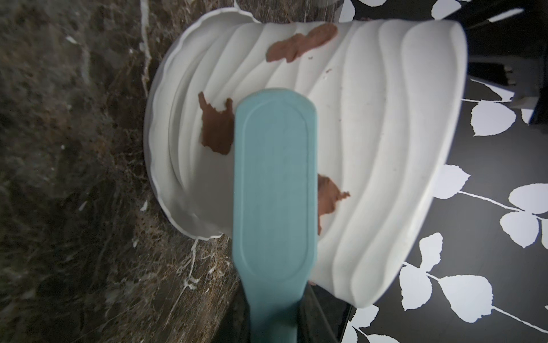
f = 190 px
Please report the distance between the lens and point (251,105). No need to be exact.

I'd say 8 cm.

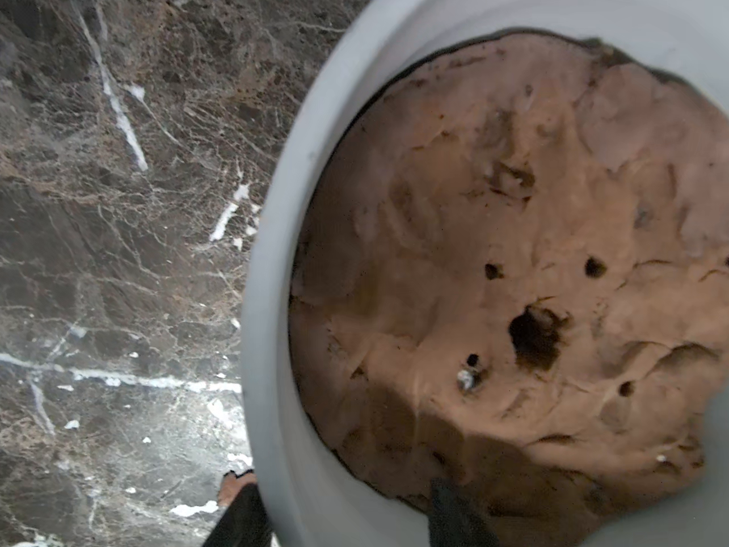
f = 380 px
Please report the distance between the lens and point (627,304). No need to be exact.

I'd say 14 cm.

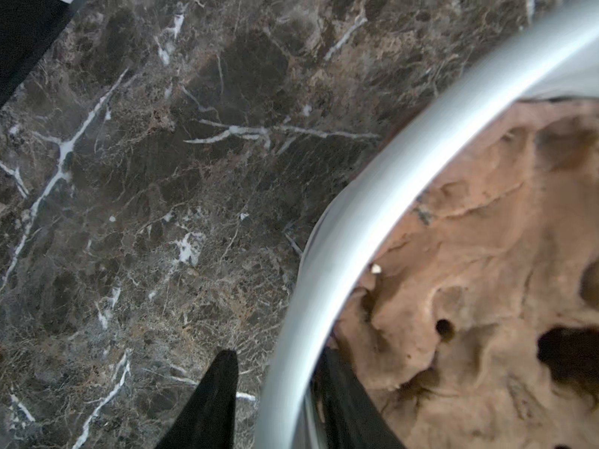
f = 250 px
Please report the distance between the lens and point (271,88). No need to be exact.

I'd say 21 cm.

